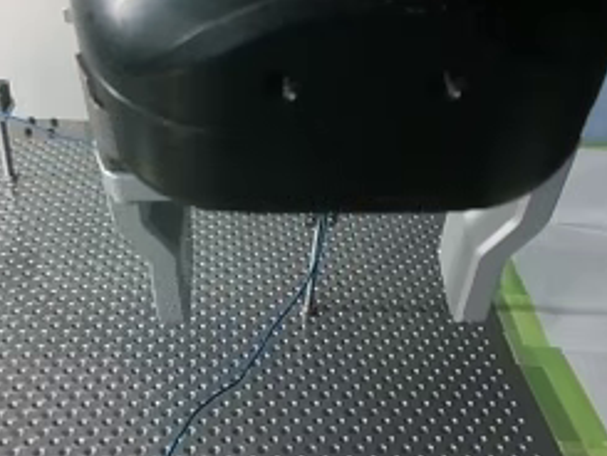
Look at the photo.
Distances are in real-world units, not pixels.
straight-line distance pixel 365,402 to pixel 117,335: 9.5 inches
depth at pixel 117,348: 27.1 inches
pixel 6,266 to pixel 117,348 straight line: 6.8 inches
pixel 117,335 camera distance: 27.7 inches
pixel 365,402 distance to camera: 26.2 inches
